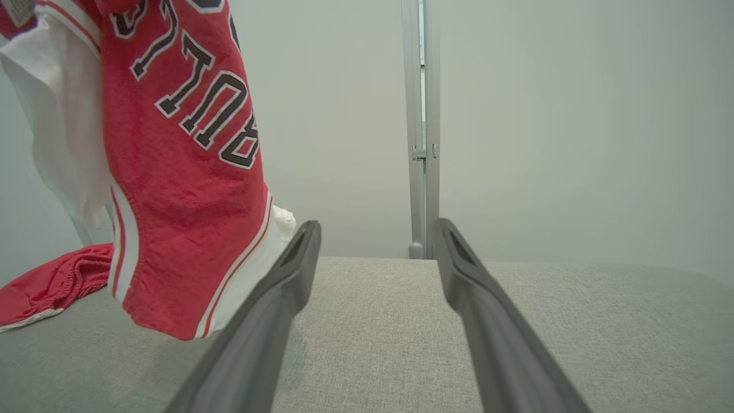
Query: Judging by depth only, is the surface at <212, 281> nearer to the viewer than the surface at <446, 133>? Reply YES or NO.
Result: YES
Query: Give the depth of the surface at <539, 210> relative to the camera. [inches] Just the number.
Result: 26.9
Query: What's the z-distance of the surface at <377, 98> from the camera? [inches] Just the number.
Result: 26.3
